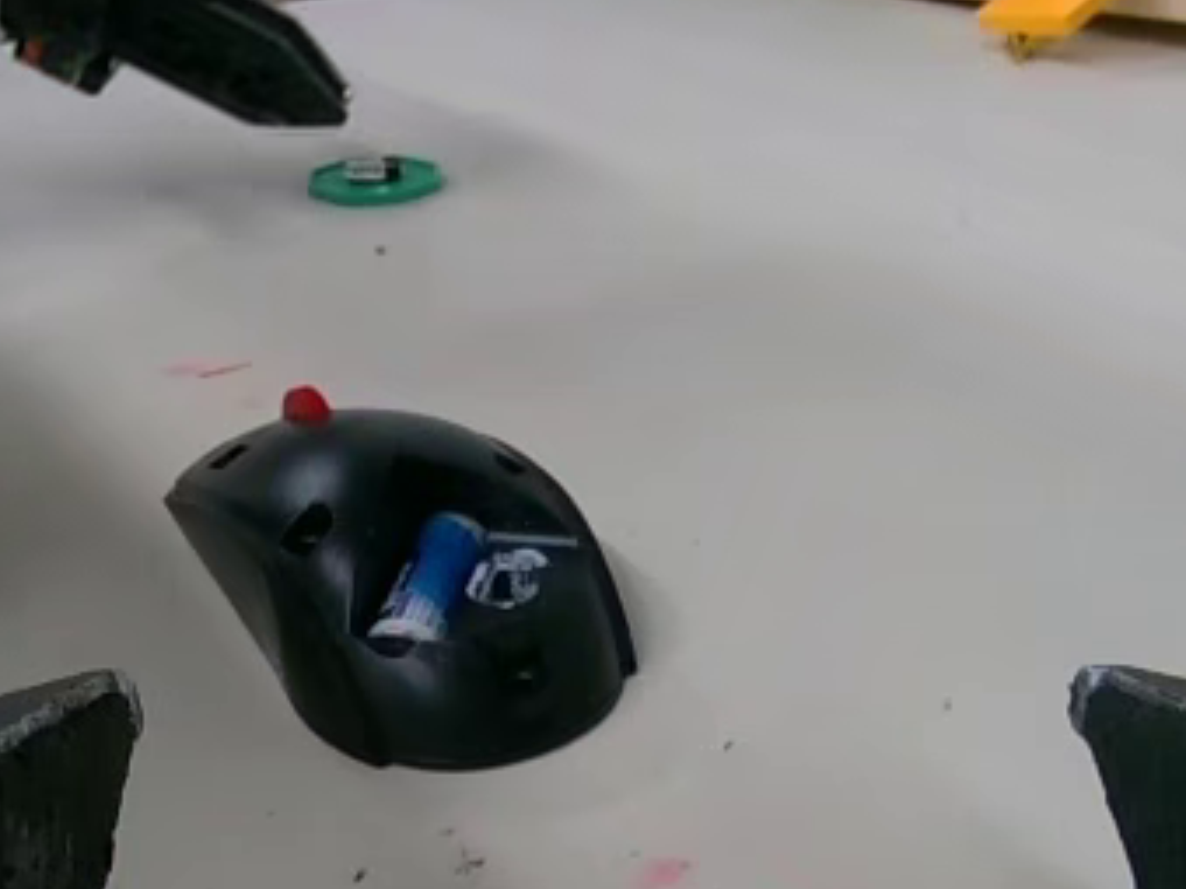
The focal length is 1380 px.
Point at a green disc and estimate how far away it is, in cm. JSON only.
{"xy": [386, 180], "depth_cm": 46.4}
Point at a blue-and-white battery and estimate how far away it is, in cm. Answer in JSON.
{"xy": [418, 610], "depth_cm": 21.8}
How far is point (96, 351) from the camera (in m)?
0.366
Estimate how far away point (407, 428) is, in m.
0.250
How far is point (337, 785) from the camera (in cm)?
21.4
